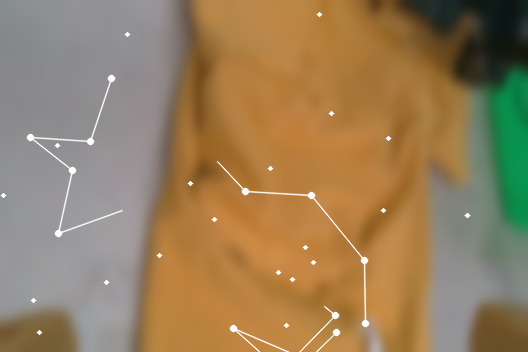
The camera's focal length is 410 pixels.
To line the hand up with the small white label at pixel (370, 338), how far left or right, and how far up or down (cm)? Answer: 8.2 centimetres to the right, 19.1 centimetres down
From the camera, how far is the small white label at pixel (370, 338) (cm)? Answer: 32.8 centimetres
